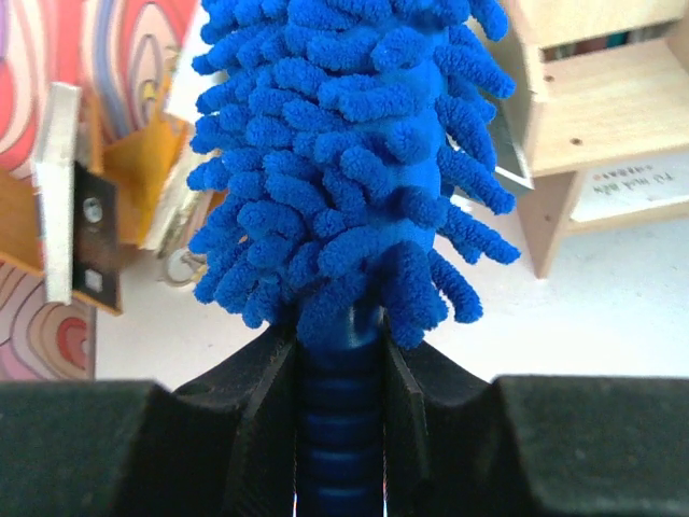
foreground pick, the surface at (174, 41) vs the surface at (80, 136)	the surface at (80, 136)
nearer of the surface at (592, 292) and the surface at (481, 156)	the surface at (481, 156)
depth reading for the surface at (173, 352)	689 mm
